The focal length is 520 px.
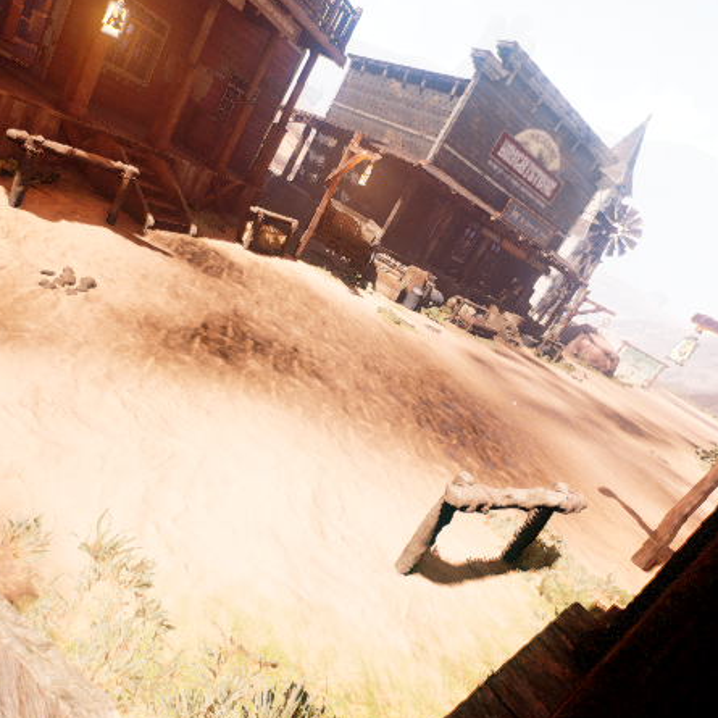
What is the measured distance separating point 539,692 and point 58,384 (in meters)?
3.51

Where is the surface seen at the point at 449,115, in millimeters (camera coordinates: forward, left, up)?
(18169, -3174, 8670)

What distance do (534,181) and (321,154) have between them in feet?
31.0

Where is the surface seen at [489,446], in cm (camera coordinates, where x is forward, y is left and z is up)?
(790, -194, -129)

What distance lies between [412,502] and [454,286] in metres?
15.8

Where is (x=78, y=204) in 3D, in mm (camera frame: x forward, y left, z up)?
(7662, 4326, 2391)

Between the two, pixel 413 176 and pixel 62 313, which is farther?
pixel 413 176

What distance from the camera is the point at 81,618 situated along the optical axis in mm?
2370

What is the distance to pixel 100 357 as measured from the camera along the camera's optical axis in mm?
4332

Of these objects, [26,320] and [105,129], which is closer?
[26,320]

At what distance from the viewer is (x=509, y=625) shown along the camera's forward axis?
4139 millimetres

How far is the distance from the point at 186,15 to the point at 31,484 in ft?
42.8

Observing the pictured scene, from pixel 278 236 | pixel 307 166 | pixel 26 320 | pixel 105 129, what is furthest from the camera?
pixel 307 166

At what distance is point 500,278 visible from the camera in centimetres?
2423

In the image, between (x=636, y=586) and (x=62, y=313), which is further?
(x=636, y=586)

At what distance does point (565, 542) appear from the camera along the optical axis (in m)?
5.90

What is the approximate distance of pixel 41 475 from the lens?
294 centimetres

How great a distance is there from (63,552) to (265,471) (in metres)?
1.73

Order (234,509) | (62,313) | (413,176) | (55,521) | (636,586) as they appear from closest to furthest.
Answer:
(55,521)
(234,509)
(62,313)
(636,586)
(413,176)

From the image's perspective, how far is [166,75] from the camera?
12442 mm

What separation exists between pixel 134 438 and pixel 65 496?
783mm

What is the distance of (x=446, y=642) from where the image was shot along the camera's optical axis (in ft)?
11.7

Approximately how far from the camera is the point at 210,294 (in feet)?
23.8
